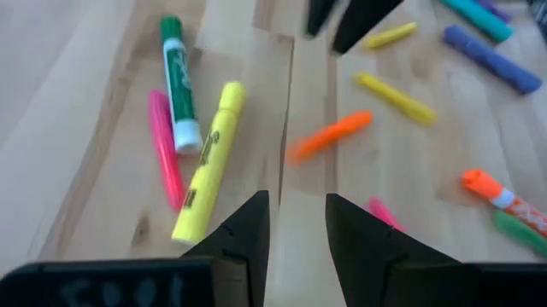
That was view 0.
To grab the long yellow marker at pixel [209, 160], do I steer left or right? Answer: left
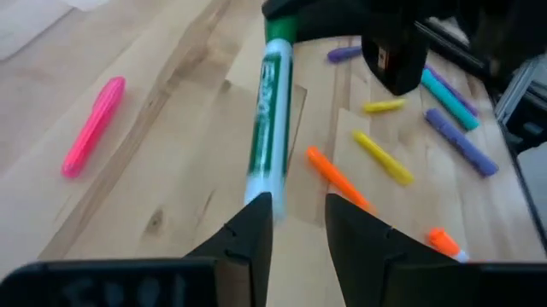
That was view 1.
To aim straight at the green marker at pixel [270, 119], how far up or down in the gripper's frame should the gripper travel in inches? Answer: up: 1.1 inches
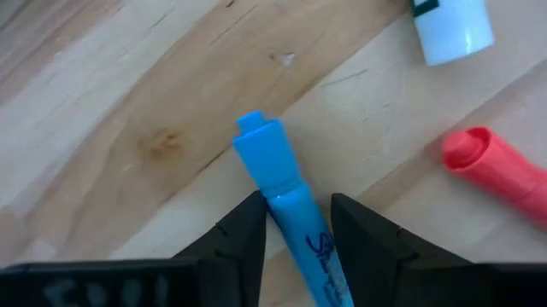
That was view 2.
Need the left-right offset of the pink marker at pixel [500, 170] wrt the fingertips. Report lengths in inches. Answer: right: 2.6 inches
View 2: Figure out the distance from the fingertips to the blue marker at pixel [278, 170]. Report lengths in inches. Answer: 0.8 inches
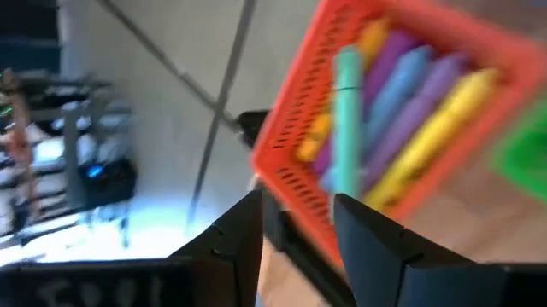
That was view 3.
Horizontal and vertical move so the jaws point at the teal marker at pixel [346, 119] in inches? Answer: right: 1.4 inches; up: 0.6 inches
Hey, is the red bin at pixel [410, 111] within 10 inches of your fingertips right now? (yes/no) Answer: yes
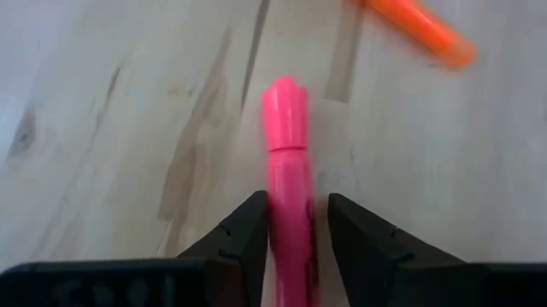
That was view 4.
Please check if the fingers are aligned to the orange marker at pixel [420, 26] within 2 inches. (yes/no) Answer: no
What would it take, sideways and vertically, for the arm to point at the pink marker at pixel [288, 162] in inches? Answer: left: 0.2 inches; up: 0.7 inches
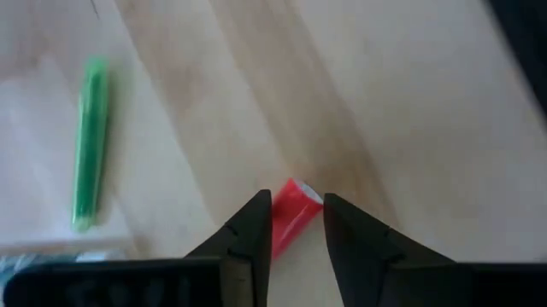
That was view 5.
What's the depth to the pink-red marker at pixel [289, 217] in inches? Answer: 4.7 inches
